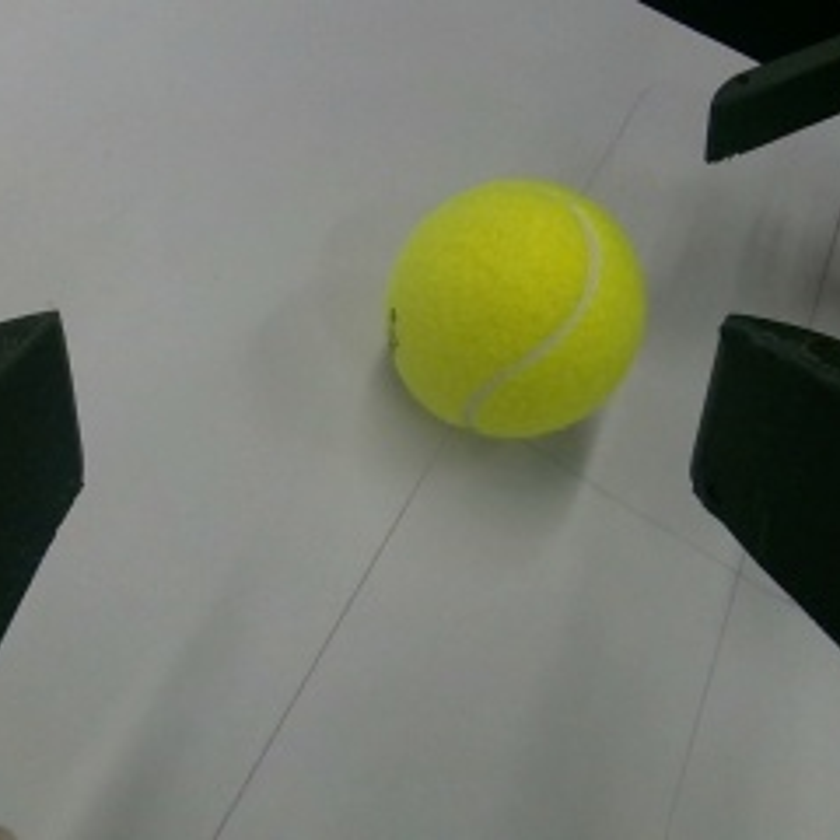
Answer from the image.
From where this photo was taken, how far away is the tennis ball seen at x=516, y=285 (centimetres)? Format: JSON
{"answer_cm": 17.1}

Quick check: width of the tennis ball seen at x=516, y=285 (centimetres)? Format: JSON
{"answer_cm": 6.0}

